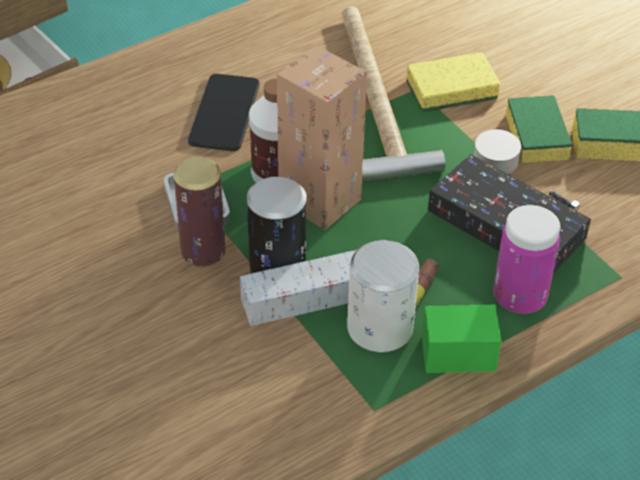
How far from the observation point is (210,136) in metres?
1.669

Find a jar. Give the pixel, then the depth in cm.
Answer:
(526, 259), 140.6 cm

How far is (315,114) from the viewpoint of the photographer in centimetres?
144.5

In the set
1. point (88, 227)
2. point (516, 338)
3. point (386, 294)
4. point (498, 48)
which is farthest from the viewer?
point (498, 48)

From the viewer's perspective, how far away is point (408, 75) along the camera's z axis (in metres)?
1.744

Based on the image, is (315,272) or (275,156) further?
(275,156)

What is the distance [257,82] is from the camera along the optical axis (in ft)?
5.724

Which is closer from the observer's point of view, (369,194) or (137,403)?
(137,403)

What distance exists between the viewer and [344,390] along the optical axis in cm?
140.1

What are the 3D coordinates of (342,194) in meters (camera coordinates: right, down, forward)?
(0.027, -0.055, 1.555)

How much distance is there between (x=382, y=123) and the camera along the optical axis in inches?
65.58

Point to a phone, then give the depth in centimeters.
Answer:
[224, 112], 170.2 centimeters

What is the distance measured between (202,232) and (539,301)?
1.282 ft

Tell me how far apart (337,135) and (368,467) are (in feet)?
1.251

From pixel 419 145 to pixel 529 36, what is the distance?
11.29 inches

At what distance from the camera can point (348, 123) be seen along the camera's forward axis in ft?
4.854

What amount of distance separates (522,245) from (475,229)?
0.513ft

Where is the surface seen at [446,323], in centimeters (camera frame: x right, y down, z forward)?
(13.7, 9.0, 139.6)

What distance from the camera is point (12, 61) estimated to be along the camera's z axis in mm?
3189
